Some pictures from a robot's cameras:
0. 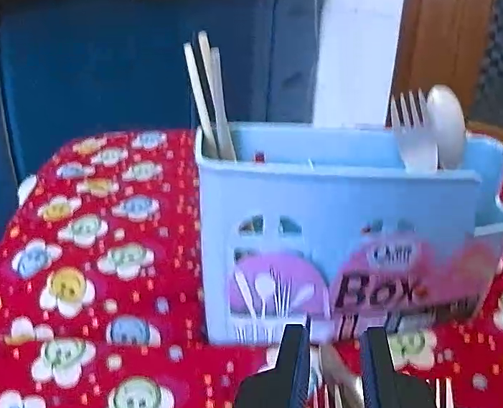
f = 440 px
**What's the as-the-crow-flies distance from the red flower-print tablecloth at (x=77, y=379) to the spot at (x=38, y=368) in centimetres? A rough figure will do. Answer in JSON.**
{"estimate_cm": 3}

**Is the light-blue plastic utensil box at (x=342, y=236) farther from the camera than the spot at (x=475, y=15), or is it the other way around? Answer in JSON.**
{"estimate": "spot at (x=475, y=15)"}

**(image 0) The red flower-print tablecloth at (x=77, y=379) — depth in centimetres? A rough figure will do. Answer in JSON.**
{"estimate_cm": 22}

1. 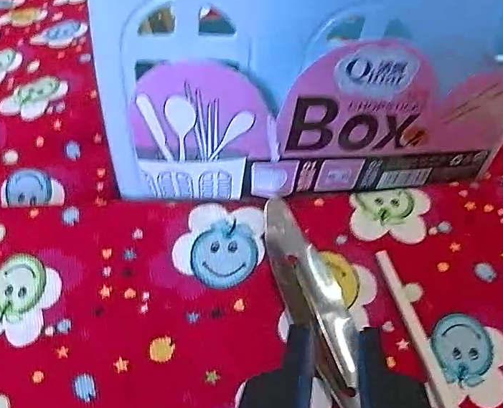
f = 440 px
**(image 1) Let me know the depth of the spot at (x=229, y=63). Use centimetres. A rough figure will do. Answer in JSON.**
{"estimate_cm": 14}

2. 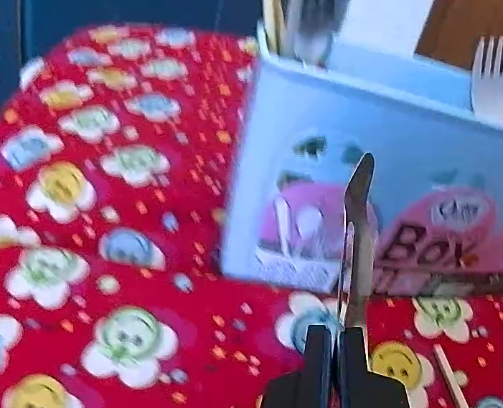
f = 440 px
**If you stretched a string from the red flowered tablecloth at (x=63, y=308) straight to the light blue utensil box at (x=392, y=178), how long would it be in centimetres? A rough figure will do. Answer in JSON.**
{"estimate_cm": 16}

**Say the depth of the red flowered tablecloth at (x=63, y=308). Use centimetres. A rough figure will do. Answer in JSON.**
{"estimate_cm": 19}

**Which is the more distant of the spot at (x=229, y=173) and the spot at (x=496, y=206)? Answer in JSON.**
{"estimate": "spot at (x=229, y=173)"}

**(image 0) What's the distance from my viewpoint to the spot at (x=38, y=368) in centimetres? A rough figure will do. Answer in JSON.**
{"estimate_cm": 23}

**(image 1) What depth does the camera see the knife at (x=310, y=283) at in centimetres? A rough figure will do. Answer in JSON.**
{"estimate_cm": 16}

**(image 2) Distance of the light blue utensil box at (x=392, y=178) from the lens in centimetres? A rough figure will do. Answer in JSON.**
{"estimate_cm": 18}

